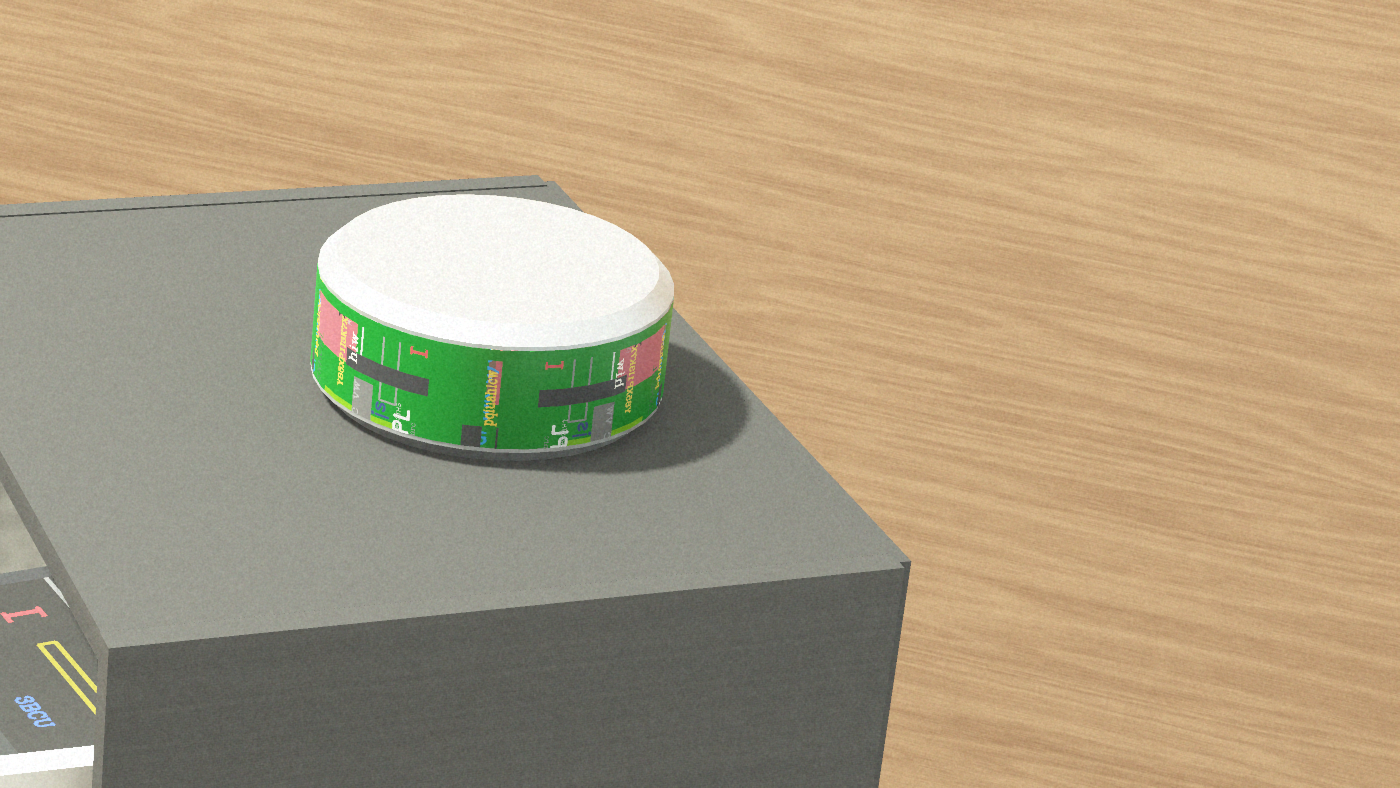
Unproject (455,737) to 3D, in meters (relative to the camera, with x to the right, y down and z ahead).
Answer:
(-0.053, 0.075, 0.864)

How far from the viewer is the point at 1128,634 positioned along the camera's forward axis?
9.762 ft

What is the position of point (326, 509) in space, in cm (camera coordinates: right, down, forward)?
(-8.4, 2.6, 88.9)

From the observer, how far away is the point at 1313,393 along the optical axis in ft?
9.380

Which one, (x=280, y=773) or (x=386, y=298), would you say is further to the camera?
(x=386, y=298)

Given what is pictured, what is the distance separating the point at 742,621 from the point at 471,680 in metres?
0.064

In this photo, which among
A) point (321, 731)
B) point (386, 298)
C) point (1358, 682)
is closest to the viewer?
point (321, 731)

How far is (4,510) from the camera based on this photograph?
3.412ft

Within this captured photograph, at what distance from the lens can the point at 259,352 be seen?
3.152 feet

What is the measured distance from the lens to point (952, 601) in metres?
3.009

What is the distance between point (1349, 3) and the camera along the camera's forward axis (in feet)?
8.998

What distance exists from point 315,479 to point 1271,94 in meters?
1.959

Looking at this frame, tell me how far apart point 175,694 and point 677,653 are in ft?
0.378

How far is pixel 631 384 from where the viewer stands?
0.926 metres

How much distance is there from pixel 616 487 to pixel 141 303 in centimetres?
14.2

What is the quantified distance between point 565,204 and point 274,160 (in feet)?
6.548

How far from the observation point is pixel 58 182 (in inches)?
122.14

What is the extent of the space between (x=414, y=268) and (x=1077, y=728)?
213.8cm

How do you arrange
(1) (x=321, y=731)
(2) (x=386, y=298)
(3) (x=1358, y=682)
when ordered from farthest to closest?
(3) (x=1358, y=682) > (2) (x=386, y=298) > (1) (x=321, y=731)

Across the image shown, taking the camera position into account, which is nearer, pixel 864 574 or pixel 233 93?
pixel 864 574

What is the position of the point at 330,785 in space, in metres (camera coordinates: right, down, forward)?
(-0.080, 0.085, 0.856)

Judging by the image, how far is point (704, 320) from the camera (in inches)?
117.38
